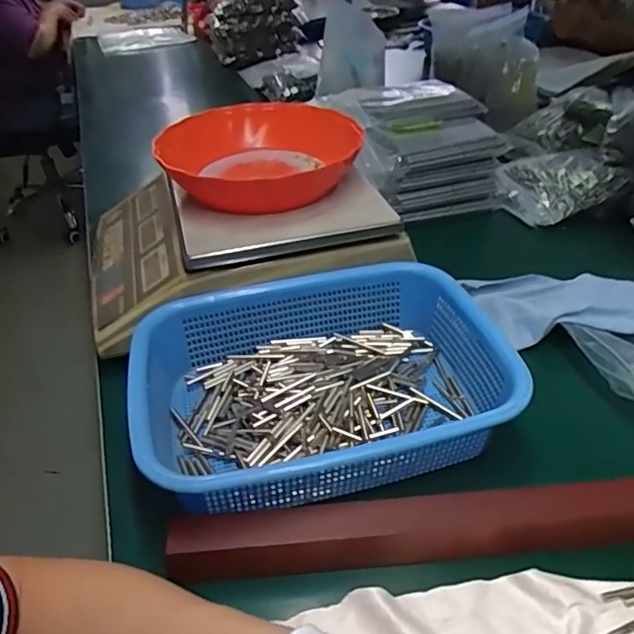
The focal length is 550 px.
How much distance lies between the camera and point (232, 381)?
0.483 m

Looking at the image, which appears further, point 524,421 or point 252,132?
point 252,132

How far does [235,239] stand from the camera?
0.482 metres

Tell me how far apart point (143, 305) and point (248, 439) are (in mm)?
153

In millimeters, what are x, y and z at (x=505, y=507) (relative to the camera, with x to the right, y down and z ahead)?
(122, 123, 353)

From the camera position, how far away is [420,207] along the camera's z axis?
0.716 metres

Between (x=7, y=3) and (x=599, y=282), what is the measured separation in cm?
177.5

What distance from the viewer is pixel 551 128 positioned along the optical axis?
0.822m

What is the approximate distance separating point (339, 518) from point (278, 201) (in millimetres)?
294

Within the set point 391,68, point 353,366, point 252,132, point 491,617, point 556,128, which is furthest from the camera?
point 391,68

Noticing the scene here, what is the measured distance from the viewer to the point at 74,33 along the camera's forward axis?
1.683 metres

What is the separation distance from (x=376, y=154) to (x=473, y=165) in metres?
0.128

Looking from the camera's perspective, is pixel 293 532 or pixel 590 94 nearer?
pixel 293 532

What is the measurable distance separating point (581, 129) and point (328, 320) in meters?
0.541

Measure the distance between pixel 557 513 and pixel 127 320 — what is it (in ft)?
1.211

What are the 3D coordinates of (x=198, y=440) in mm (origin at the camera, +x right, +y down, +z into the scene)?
(-95, 99, 437)

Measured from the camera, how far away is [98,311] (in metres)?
0.527

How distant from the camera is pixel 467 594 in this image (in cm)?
34.6

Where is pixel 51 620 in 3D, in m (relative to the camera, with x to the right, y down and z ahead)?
(-0.138, 0.157, 0.283)

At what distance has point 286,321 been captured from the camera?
1.706ft

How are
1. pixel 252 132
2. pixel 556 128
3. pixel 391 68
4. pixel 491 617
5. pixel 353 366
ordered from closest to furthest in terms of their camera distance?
pixel 491 617 → pixel 353 366 → pixel 252 132 → pixel 556 128 → pixel 391 68

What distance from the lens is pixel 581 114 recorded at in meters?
0.820
